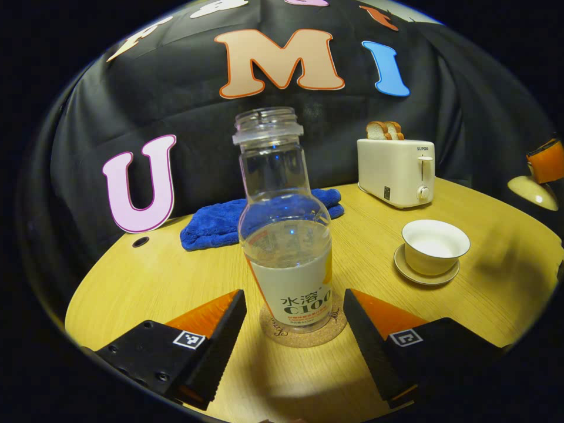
Q: Which one's further back, the coaster at (304,338) or the spot at (302,79)? Answer in JSON.
A: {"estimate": "spot at (302,79)"}
Q: Which one's further back, the spot at (386,278) or the spot at (185,94)? Answer in JSON.
A: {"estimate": "spot at (185,94)"}
Q: Which one's further back, the spot at (340,132) or the spot at (442,209)? Answer in JSON.
A: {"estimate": "spot at (340,132)"}
